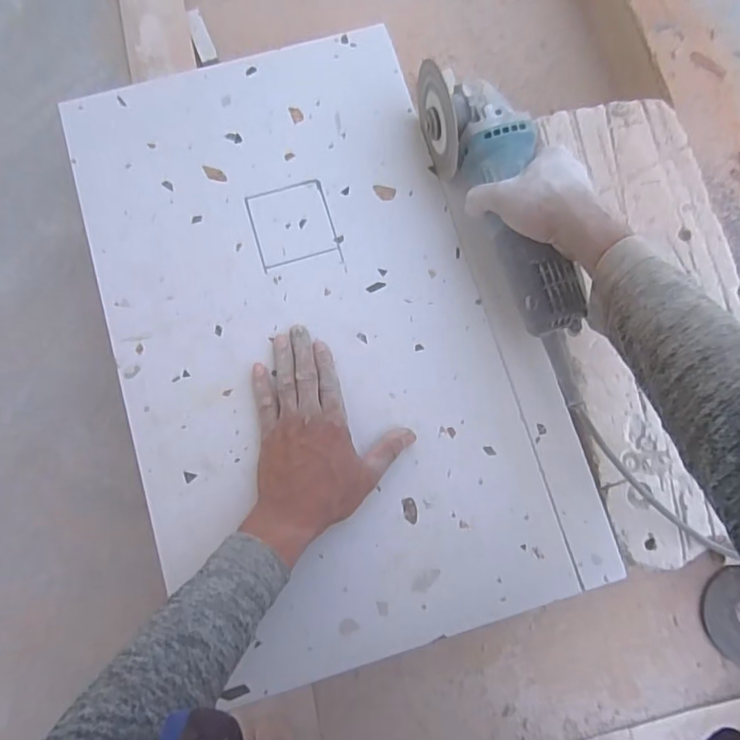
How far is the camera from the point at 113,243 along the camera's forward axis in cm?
52.9

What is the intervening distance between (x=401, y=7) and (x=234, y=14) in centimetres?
21.3

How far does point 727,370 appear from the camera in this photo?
0.340 meters

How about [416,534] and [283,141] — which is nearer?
[416,534]

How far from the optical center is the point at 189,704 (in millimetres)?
353

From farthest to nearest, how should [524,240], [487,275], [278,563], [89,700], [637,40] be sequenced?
[637,40] → [487,275] → [524,240] → [278,563] → [89,700]

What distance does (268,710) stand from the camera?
559 millimetres

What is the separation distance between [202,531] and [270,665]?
0.128 m

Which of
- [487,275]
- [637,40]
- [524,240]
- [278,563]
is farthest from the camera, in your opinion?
[637,40]

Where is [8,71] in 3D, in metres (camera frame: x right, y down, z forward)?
(-0.448, -0.370, 0.678)

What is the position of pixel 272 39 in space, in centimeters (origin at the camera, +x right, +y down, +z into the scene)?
(-12.1, -41.2, 68.2)

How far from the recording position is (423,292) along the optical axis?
20.80 inches

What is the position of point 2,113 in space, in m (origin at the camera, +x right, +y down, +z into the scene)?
(-0.446, -0.311, 0.664)

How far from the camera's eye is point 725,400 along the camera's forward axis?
13.26 inches

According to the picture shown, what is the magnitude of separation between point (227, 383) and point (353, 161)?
0.255 metres

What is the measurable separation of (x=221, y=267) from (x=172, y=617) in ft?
1.016

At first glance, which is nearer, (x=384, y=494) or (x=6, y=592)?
(x=384, y=494)

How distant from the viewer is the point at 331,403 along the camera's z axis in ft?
1.595

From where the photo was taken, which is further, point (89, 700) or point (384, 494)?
point (384, 494)

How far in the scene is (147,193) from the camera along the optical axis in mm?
540

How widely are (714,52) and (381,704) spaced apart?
884 millimetres

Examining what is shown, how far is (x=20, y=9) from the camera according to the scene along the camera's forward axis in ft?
2.259

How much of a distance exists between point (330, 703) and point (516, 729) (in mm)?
194
